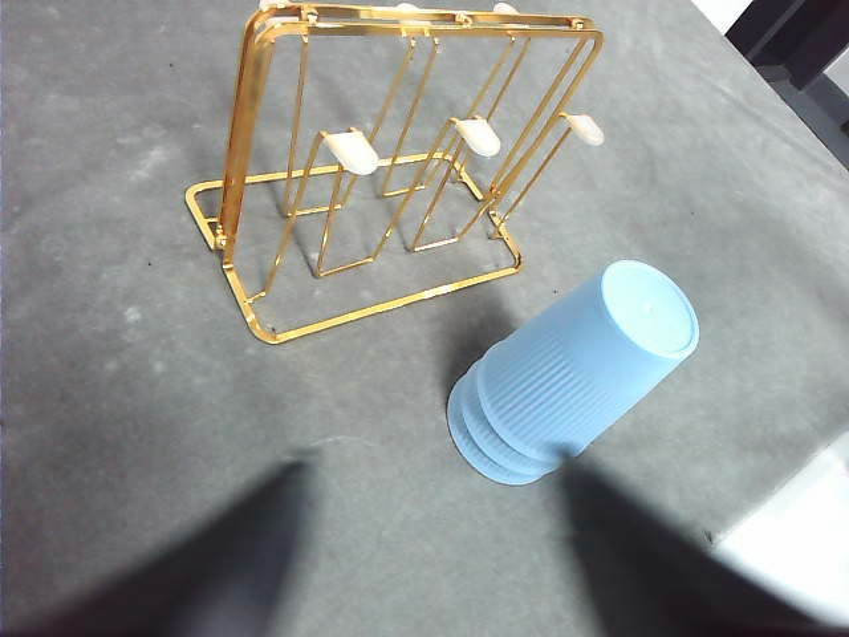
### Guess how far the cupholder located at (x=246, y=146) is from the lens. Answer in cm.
Estimated at 31.3 centimeters.

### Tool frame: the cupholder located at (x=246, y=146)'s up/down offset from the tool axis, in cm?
The cupholder located at (x=246, y=146) is 4.5 centimeters up.

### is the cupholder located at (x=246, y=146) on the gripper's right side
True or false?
false

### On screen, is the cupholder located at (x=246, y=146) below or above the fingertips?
In the image, the cupholder located at (x=246, y=146) is above the fingertips.

